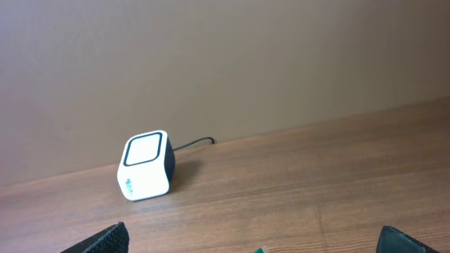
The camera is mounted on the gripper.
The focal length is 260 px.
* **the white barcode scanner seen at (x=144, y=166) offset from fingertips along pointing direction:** 33.0 centimeters
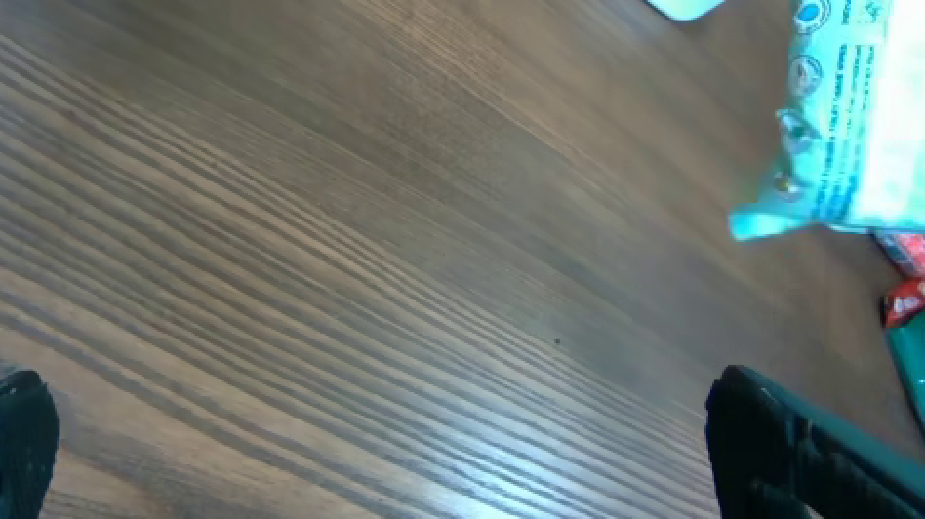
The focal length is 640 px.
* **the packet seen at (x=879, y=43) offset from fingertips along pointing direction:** 10.0 centimeters
